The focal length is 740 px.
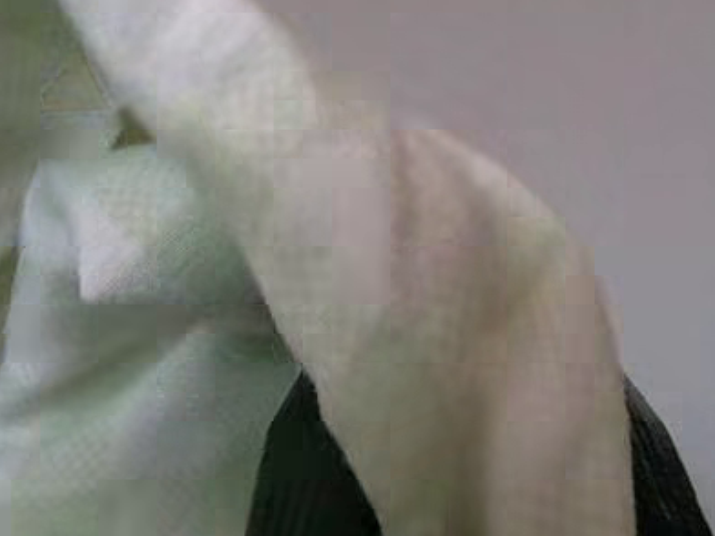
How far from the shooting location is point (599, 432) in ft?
0.207

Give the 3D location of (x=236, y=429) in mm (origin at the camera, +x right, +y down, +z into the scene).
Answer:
(-14, 19, 91)

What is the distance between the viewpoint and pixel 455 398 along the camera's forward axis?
0.062 meters

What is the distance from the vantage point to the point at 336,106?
62 mm

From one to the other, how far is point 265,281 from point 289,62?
0.020m

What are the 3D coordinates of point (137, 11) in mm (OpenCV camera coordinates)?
(-20, -24, 67)

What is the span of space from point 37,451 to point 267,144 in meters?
0.060

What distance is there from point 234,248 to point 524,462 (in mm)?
33

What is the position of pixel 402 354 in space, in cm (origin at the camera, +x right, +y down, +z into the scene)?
(0.4, 0.7, 6.2)

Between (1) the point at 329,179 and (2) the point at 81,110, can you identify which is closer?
(1) the point at 329,179

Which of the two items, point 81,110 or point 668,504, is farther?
point 81,110

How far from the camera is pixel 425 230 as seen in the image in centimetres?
6.0

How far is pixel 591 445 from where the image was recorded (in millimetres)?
63

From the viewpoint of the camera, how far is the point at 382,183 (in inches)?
2.35

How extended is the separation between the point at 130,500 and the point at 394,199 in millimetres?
61

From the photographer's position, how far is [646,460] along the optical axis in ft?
0.210

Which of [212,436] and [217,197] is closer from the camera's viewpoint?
[217,197]

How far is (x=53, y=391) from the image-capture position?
9.6 cm

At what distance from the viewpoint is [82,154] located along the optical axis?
87 millimetres

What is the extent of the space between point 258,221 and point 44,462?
56mm
